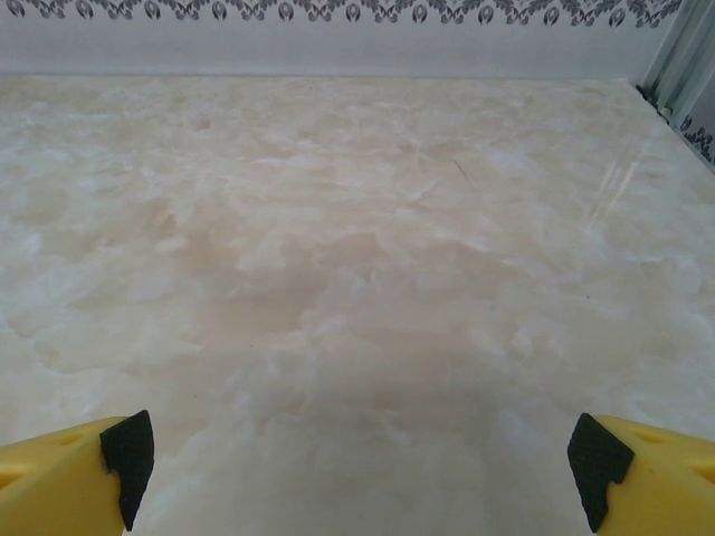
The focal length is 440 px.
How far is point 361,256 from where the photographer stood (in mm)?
248

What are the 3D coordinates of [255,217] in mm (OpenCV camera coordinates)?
(-63, -34, 269)

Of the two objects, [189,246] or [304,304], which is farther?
[189,246]

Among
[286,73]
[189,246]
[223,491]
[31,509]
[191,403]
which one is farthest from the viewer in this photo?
[286,73]

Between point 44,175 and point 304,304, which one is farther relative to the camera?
point 44,175

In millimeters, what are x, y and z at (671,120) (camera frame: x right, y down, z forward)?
(294, -143, 407)

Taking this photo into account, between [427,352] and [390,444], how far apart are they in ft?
0.157

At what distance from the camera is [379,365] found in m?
0.203

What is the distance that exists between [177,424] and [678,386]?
0.222 m

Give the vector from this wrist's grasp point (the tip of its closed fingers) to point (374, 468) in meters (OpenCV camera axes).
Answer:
(0.006, 0.042, 0.079)

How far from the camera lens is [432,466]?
0.173 metres

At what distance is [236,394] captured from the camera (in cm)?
19.1

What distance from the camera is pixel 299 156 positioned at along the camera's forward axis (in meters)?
0.311

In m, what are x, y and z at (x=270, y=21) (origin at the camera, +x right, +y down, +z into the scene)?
(-0.076, -0.221, 0.384)

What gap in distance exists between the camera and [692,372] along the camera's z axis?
0.202 m

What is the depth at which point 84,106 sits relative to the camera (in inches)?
13.96

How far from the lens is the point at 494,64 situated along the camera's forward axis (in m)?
0.415

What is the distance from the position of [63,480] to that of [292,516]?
0.111 meters

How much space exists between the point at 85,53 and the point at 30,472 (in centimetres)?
45.9

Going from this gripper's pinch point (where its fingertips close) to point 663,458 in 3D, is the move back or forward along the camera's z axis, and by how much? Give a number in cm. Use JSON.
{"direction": "back", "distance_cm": 2.3}

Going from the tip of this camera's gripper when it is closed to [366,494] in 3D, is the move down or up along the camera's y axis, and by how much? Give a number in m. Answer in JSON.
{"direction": "down", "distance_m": 0.049}

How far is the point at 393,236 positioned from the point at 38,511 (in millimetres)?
216

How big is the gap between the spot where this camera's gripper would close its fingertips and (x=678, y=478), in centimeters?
5.5

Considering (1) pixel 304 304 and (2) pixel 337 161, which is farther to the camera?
(2) pixel 337 161

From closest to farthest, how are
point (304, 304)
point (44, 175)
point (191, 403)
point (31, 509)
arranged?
point (31, 509), point (191, 403), point (304, 304), point (44, 175)

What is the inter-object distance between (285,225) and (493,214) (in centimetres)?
12.8

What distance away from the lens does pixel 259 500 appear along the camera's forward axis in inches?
6.43
